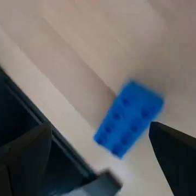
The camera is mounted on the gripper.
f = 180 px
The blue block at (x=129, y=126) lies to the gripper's right.
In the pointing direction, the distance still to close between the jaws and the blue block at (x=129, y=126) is 1.3 in.
